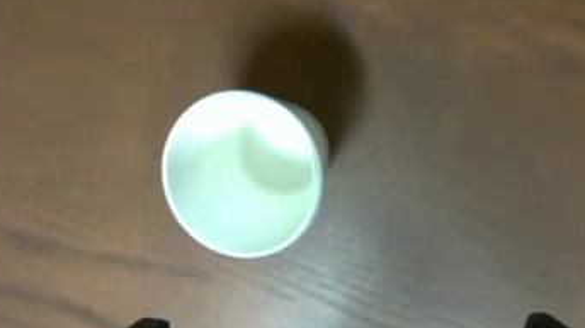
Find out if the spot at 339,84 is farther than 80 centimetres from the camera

Nope

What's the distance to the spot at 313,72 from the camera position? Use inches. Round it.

That's 13 inches.

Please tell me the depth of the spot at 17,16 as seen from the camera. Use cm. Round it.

Around 37 centimetres.

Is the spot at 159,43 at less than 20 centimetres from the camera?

Nope

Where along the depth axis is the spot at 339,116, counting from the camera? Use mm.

Close to 328 millimetres.

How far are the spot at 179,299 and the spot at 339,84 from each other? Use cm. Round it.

About 17 centimetres.

